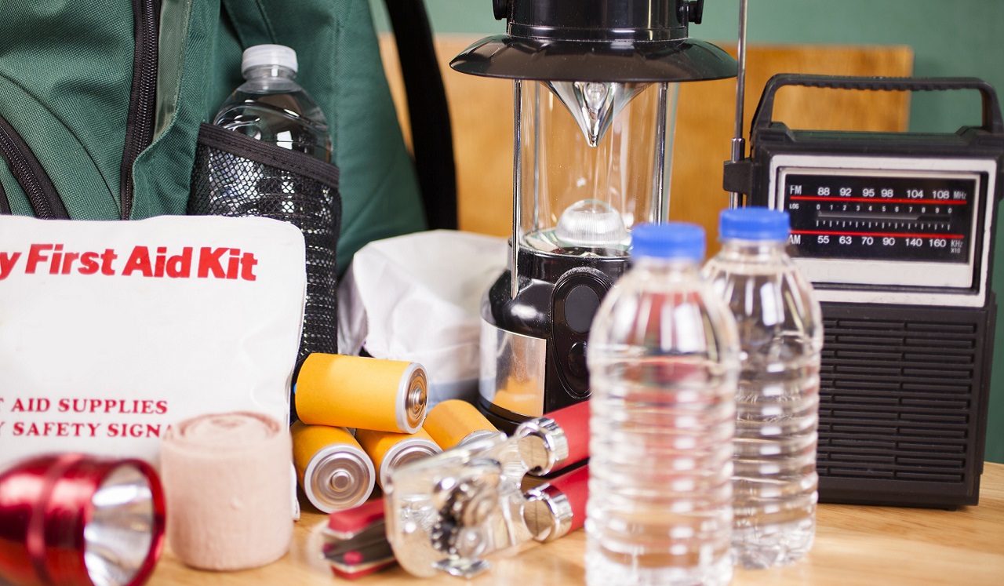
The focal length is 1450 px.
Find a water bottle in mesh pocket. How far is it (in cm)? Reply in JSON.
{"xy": [278, 198], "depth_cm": 76.1}
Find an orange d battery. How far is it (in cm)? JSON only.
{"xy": [361, 392], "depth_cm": 68.6}
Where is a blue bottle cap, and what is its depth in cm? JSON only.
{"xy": [669, 241], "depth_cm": 57.4}
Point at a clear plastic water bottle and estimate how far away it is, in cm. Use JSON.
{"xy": [771, 388], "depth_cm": 64.5}
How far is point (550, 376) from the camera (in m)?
0.715
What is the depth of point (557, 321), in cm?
71.0
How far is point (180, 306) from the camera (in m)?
0.667
